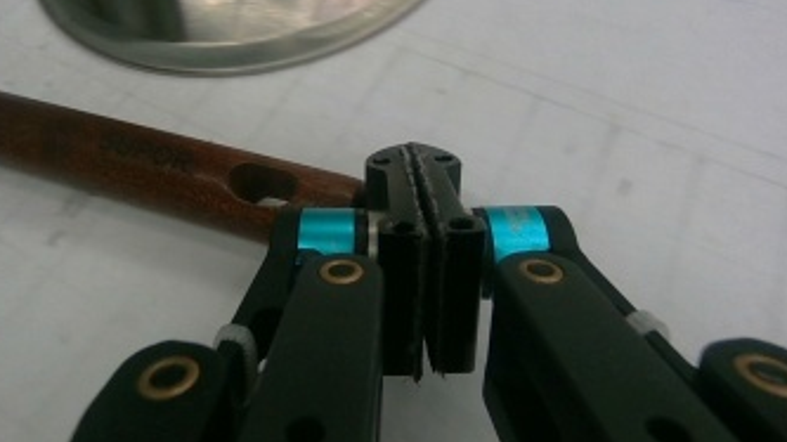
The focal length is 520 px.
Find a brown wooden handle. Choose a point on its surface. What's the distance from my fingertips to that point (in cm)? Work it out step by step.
Where the fingertips would meet: pixel (394, 199), depth ≈ 11.2 cm
Brown wooden handle: pixel (202, 180), depth ≈ 10.0 cm
Ahead = object depth − fingertip depth = 10.0 − 11.2 = -1.2 cm
Right of the fingertips ≈ -3.9 cm
Down from the fingertips ≈ -0.4 cm
Total distance = √(ahead² + right² + down²) = √((-1.2)² + (-3.9)² + (-0.4)²) = 4.1 cm
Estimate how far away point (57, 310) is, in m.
0.11
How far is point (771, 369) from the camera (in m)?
0.05
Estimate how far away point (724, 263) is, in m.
0.11
